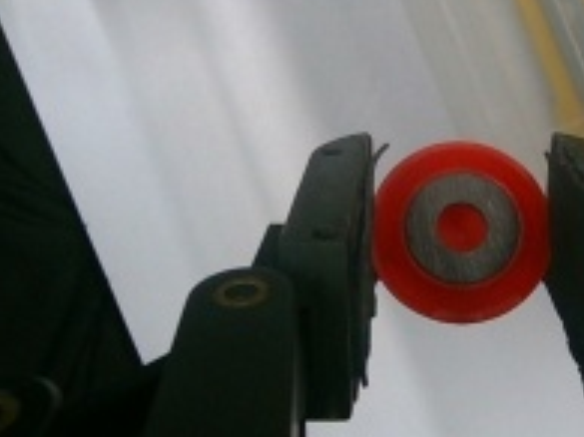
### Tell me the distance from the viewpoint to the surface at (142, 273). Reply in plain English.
The camera is 437 millimetres from the surface at (142, 273).

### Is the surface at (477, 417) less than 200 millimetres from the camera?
No

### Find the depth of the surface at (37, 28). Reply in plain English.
431 millimetres.

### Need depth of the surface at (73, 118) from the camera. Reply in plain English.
Around 434 millimetres.

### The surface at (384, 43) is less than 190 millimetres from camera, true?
No

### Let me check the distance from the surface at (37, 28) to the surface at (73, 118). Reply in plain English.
Close to 60 millimetres.

